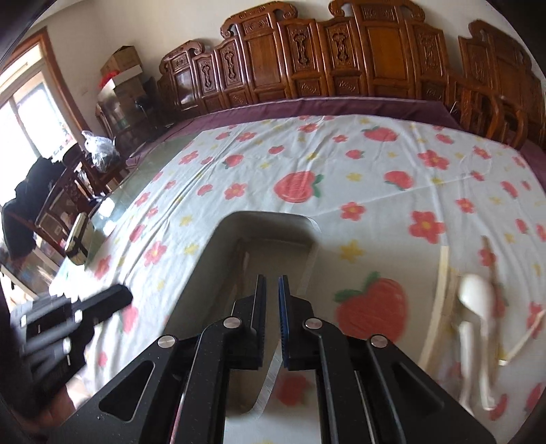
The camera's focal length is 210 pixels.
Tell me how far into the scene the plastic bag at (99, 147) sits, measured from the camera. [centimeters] The camera is 119.1 cm from the plastic bag at (99, 147).
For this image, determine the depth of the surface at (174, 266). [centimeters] About 29.5 cm from the camera.
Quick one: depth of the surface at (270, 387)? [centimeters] I'd say 12.2 cm.
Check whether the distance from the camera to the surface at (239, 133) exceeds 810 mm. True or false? False
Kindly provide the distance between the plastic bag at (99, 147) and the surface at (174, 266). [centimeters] Approximately 172.1 cm.
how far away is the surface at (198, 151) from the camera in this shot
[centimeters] It's 55.4 cm away.
